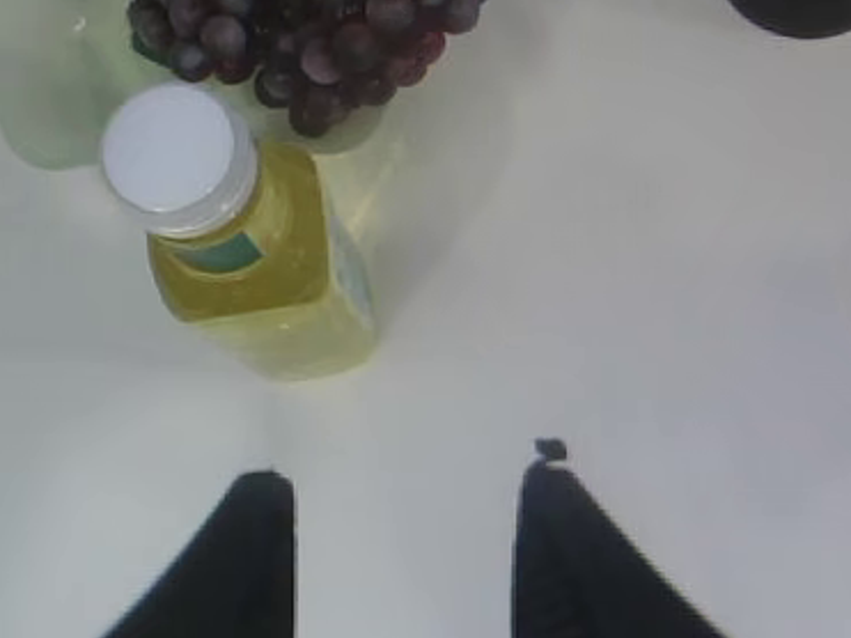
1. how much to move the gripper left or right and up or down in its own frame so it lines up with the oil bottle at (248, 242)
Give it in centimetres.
4.5 cm to the left, 4.3 cm down.
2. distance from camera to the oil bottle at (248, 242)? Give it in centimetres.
34.1 cm.
